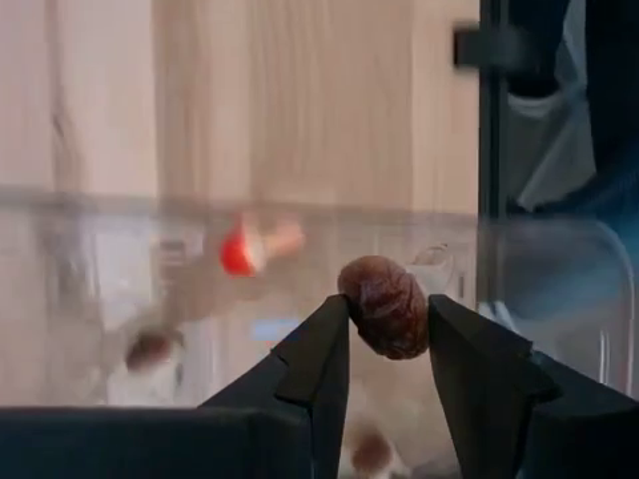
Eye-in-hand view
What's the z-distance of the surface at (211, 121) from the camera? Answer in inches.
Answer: Relative to the camera, the surface at (211, 121) sits at a depth of 9.0 inches.
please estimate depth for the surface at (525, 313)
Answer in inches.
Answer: Relative to the camera, the surface at (525, 313) sits at a depth of 10.8 inches.
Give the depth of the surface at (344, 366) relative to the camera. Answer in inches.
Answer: Relative to the camera, the surface at (344, 366) sits at a depth of 3.6 inches.
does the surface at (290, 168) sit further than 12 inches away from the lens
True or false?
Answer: false
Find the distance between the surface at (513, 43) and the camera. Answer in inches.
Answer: The surface at (513, 43) appears at a camera distance of 10.1 inches.
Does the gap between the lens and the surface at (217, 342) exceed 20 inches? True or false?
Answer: false
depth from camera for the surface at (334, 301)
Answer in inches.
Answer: The surface at (334, 301) lies at roughly 3.9 inches from the camera.
